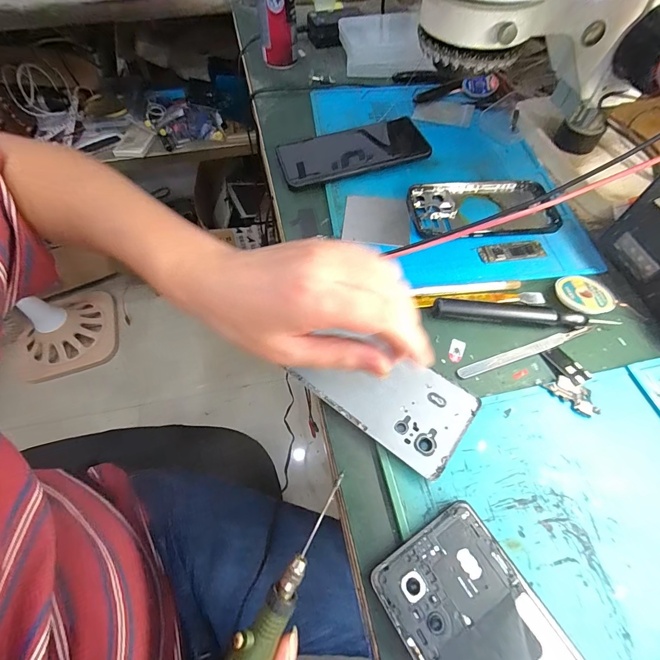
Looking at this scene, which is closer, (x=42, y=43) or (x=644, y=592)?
(x=644, y=592)

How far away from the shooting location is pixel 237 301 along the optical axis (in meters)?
0.192

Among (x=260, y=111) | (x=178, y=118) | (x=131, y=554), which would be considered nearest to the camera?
(x=131, y=554)

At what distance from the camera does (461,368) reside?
0.888 feet

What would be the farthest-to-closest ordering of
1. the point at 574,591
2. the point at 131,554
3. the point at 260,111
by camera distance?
the point at 260,111
the point at 131,554
the point at 574,591

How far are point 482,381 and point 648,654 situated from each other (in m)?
0.167

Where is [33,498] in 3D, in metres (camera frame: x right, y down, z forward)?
(-0.217, 0.124, 0.250)

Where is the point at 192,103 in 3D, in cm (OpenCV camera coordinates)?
(-34.4, -56.8, 85.6)

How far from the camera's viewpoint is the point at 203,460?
57.8cm

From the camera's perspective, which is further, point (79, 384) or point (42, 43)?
point (79, 384)

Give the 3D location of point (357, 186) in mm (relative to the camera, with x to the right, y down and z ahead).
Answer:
(30, -158, 376)

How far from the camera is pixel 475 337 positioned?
0.939 ft

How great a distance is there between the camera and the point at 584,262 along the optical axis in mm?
324

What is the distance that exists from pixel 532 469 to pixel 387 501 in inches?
4.02

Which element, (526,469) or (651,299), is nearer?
(526,469)

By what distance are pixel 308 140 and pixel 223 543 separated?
47.5 cm

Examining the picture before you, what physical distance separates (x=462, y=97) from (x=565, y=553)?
1.685ft

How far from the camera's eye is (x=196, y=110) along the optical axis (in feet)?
2.805

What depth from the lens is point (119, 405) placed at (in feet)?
3.476

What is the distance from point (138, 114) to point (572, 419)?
1.051 metres

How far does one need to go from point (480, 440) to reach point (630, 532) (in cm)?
9.8

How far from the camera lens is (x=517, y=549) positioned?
8.21 inches

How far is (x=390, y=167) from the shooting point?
0.381 metres
